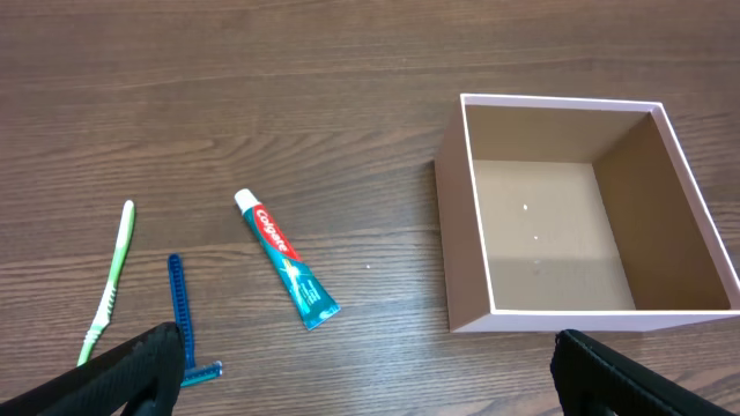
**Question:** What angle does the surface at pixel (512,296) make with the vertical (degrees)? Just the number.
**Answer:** 89

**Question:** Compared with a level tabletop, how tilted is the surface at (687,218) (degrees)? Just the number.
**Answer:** 90

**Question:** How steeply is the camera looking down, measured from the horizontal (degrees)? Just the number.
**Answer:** 64

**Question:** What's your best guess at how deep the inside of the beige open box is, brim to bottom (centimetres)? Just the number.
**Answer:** 9.9

